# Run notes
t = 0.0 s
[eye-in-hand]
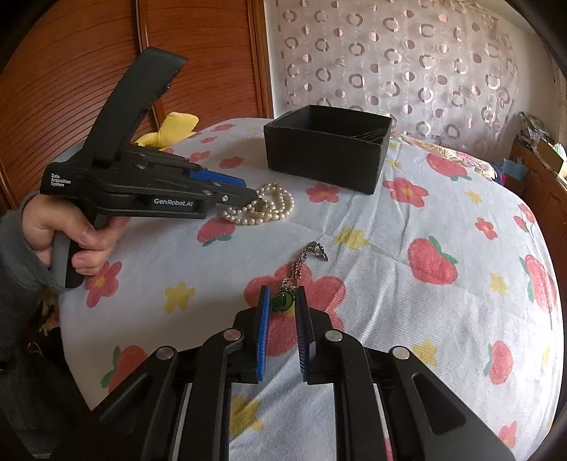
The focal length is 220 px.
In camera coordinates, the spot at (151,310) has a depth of 13.3 cm.
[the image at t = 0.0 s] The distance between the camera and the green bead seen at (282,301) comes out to 12.9 cm.
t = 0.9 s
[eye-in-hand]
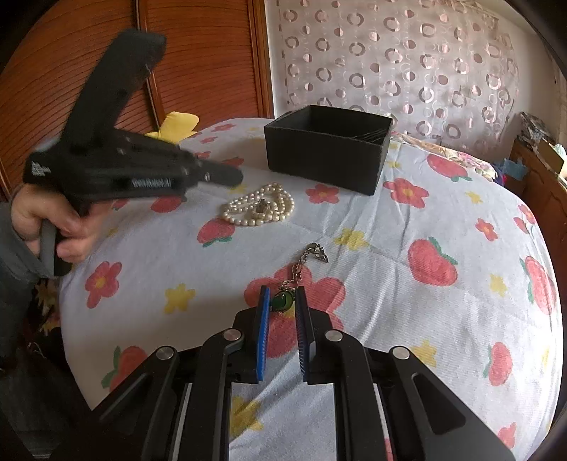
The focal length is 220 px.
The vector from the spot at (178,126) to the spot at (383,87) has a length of 177.1 cm.
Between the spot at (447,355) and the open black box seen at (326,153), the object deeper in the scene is the open black box seen at (326,153).
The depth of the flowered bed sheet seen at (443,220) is 17.7 cm.
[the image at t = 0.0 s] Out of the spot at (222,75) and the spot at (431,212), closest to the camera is the spot at (431,212).
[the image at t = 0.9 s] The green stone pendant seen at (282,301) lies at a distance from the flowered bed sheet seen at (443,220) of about 17.8 cm.
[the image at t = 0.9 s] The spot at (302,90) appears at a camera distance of 183.3 cm.
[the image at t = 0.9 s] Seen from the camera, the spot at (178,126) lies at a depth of 59.1 cm.
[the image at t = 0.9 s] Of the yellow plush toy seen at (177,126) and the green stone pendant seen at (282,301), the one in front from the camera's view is the green stone pendant.
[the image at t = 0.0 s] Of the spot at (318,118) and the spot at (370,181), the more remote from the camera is the spot at (318,118).
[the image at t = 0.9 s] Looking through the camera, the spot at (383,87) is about 142.6 cm away.
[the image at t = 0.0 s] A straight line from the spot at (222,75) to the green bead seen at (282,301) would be 118.9 cm long.
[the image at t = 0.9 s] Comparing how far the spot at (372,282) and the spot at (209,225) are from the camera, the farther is the spot at (209,225).
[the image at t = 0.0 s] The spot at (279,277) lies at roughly 14.9 cm from the camera.
